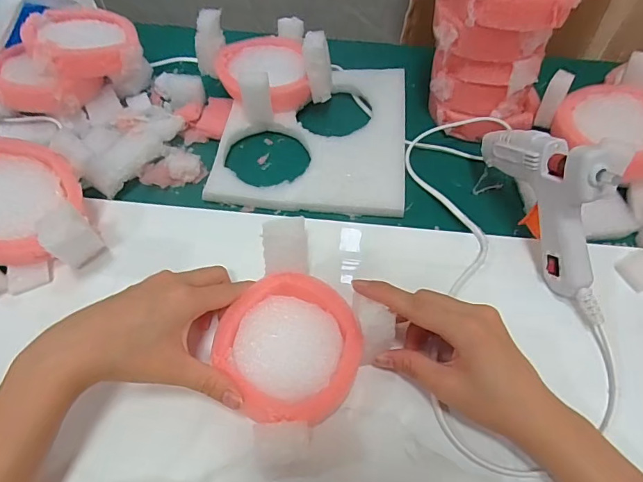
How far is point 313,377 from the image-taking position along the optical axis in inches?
11.33

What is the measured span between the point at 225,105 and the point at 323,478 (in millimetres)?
361

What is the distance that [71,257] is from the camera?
1.110ft

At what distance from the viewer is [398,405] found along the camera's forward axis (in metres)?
0.300

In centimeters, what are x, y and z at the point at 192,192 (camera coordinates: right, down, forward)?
(-12.2, -4.6, 42.6)

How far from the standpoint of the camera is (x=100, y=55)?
428mm

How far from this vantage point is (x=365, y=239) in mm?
381

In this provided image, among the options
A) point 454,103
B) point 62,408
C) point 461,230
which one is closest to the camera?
point 62,408

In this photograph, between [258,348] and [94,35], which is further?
[94,35]

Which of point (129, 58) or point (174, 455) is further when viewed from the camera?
point (129, 58)

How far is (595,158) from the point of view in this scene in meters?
0.279

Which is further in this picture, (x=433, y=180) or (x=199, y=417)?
(x=433, y=180)

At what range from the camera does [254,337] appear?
0.990 feet

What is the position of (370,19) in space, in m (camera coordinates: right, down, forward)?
(0.074, -0.332, 0.672)

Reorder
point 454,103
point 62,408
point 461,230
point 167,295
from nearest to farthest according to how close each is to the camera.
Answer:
point 62,408
point 167,295
point 461,230
point 454,103

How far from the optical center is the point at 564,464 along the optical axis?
0.246m

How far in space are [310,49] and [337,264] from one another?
204 mm

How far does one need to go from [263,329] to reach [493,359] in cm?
14.7

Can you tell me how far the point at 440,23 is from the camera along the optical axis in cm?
39.2

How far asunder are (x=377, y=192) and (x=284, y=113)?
0.131 meters

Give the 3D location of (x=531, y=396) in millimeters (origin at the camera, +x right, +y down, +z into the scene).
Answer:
(121, 90, 260)

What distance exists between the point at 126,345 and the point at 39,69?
31.7 centimetres

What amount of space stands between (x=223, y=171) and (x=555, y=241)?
0.277m
